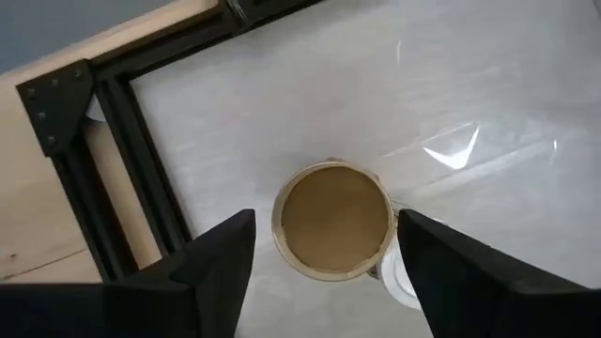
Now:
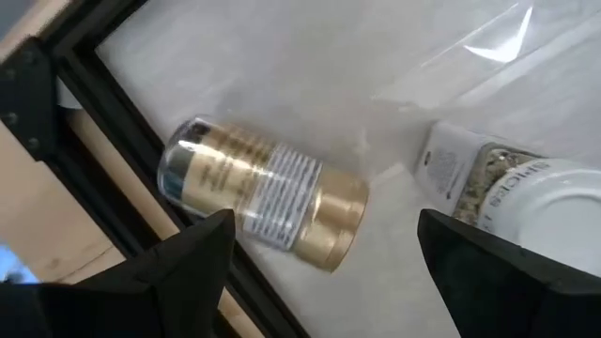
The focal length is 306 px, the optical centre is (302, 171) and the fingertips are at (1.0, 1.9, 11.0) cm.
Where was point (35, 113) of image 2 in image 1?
[63, 116]
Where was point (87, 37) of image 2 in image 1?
[130, 70]
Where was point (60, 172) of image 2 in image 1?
[63, 170]
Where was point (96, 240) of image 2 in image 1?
[66, 243]
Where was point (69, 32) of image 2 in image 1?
[117, 63]
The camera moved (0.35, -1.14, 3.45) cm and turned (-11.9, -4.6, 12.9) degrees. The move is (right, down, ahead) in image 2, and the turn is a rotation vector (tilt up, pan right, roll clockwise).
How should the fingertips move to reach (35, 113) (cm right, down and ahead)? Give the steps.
In image 1: (63, 116)
Lens distortion: small
With the camera's turn undone = (63, 116) rotated by (11.9, 4.6, -12.9) degrees = (79, 106)
Disparity in x = 79 − 35 = 44 px
Pixels from centre = 79 − 302 = -223 px
Depth = (focal length × move right − pixels from centre × move ahead) / disparity = (306 × 0.35 − (-223) × 3.45) / 44 = (107.1 − (-769.35)) / 44 = 876.45 / 44 = 19.9 cm
Right of the camera ≈ -17.7 cm
Down from the camera ≈ -3.9 cm
Offset = (right, down, depth) − fingertips = (-17.7, -3.9, 19.9) − (1.0, 1.9, 11.0) = (-18.7, -5.8, 8.9) cm
Is that point where the fingertips would close? no
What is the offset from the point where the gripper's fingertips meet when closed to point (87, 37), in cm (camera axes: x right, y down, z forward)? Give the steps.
In image 1: (130, 70)
Lens distortion: small
With the camera's turn undone = (130, 70) rotated by (11.9, 4.6, -12.9) degrees = (123, 42)
Disparity in x = 123 − 87 = 36 px
Pixels from centre = 123 − 302 = -179 px
Depth = (focal length × move right − pixels from centre × move ahead) / disparity = (306 × 0.35 − (-179) × 3.45) / 36 = (107.1 − (-617.55)) / 36 = 724.65 / 36 = 20.1 cm
Right of the camera ≈ -14.3 cm
Down from the camera ≈ -9.0 cm
Offset = (right, down, depth) − fingertips = (-14.3, -9.0, 20.1) − (1.0, 1.9, 11.0) = (-15.3, -10.9, 9.1) cm
Is that point where the fingertips would close? no
